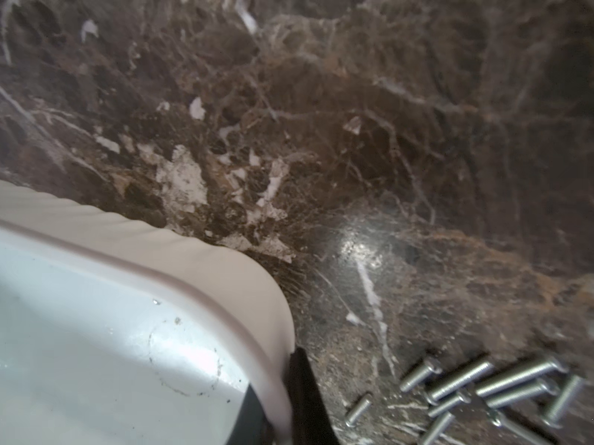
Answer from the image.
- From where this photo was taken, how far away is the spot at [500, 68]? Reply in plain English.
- Measured from the camera, the spot at [500, 68] is 3.3 in away.
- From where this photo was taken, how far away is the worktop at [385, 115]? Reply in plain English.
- Measured from the camera, the worktop at [385, 115] is 3.8 in away.
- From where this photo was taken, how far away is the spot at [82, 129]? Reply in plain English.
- Measured from the camera, the spot at [82, 129] is 5.3 in away.
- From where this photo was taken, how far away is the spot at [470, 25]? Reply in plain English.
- Measured from the camera, the spot at [470, 25] is 3.2 in away.
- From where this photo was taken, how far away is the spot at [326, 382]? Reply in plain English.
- Measured from the camera, the spot at [326, 382] is 7.2 in away.
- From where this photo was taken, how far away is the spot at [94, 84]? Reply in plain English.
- Measured from the camera, the spot at [94, 84] is 4.8 in away.
